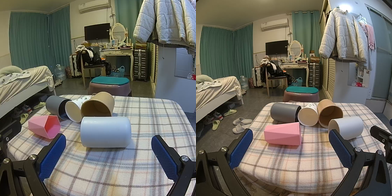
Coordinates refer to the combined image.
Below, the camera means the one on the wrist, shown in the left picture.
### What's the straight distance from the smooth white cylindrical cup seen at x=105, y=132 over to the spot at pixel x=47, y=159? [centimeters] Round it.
roughly 15 cm

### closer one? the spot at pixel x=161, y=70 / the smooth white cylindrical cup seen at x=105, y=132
the smooth white cylindrical cup seen at x=105, y=132

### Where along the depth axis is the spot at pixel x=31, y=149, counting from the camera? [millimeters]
roughly 233 mm

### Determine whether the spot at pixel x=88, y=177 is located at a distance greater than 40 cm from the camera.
no

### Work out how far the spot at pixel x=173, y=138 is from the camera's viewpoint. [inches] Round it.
roughly 8 in

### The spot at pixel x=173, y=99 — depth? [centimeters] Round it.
roughly 106 cm

